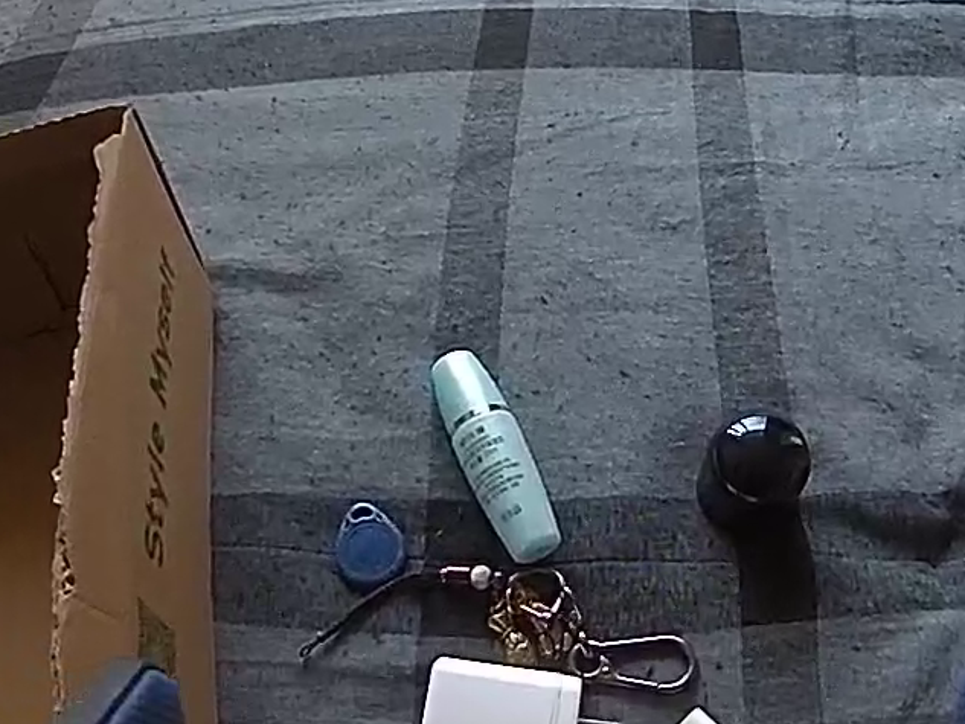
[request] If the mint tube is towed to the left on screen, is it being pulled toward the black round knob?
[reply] no
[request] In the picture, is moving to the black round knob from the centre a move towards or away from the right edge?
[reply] towards
